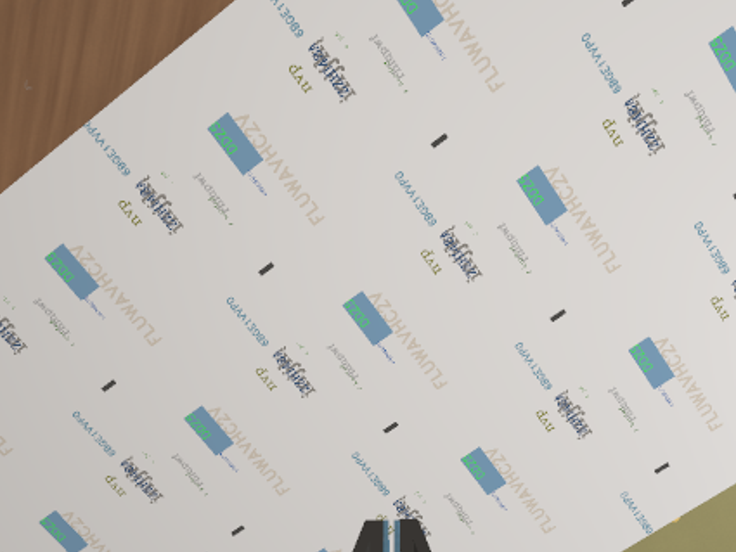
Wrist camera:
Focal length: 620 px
<question>distance from camera to pixel (702, 274) in cm? Number only.</question>
<answer>18.2</answer>
<question>Checking: how far is pixel (702, 274) from pixel (516, 102) in cm? Number only.</question>
<answer>7.7</answer>
<question>Kindly provide the distance between pixel (593, 378) and pixel (25, 196). (Unit: cm) Number only.</question>
<answer>18.0</answer>
<question>I want to know how far pixel (516, 102) is from the camera. (Unit: cm) Number only.</question>
<answer>17.7</answer>
<question>What distance separates pixel (593, 378) from the camera in cm? Number only.</question>
<answer>18.9</answer>
<question>Next, the distance between pixel (274, 289) and pixel (506, 551). (Unit: cm) Number only.</question>
<answer>11.8</answer>
